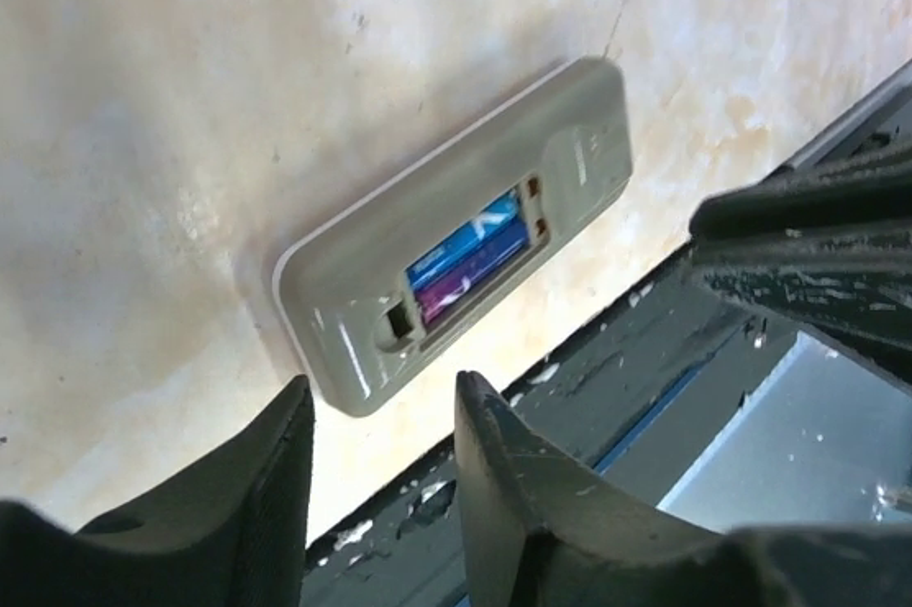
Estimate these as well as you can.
Q: Is the thin blue cylindrical battery at <486, 223> at a distance of less than 3.3 cm from the tips of the gripper fingers? Return a boolean.
A: false
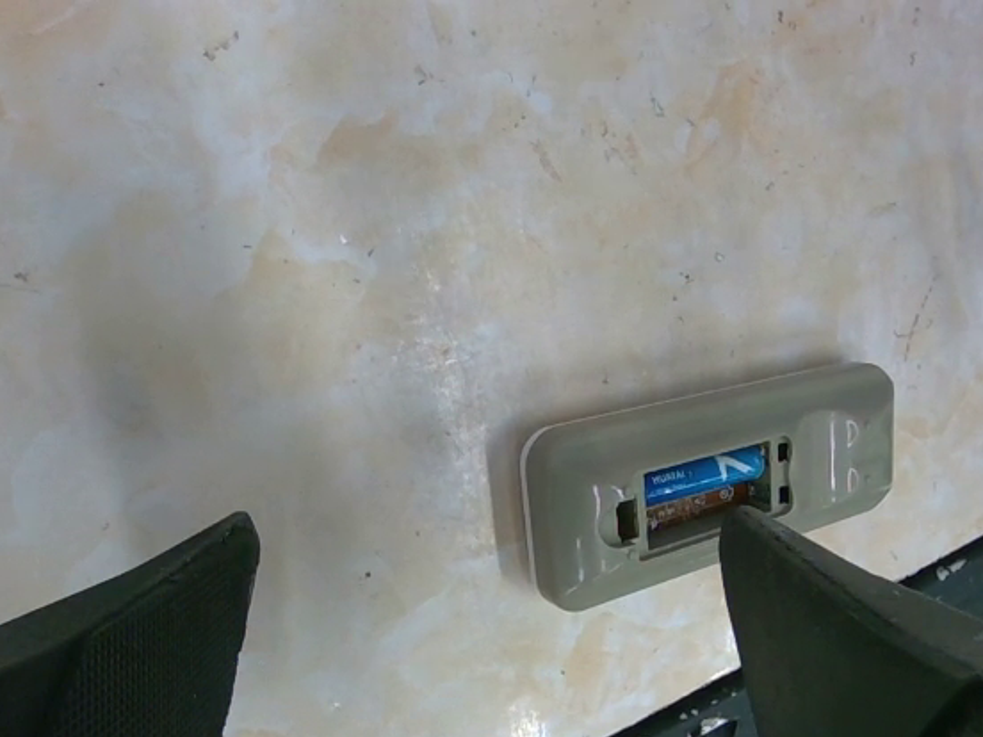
Q: Is the thin blue cylindrical battery at <734, 467> at a distance of less than 20 cm from the tips of the gripper fingers? Return a boolean.
A: true
